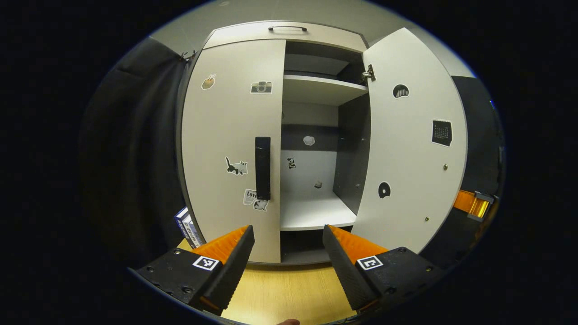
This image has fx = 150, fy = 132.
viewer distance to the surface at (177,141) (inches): 11.3
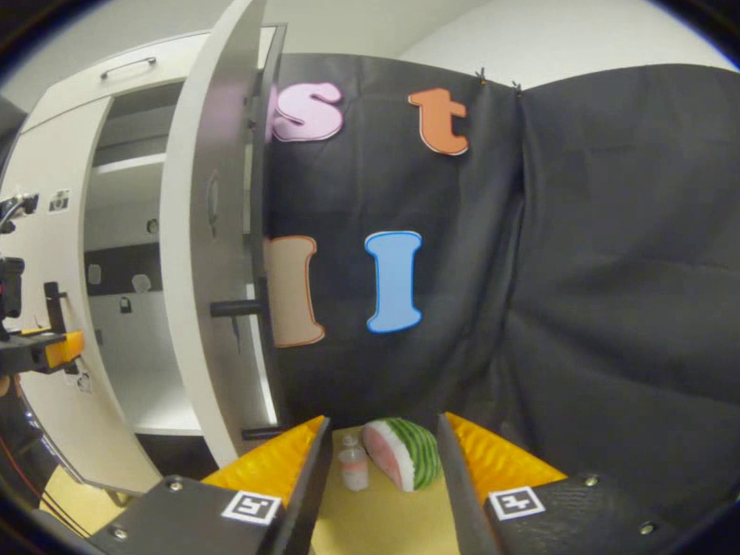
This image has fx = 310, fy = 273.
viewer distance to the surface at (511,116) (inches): 28.0
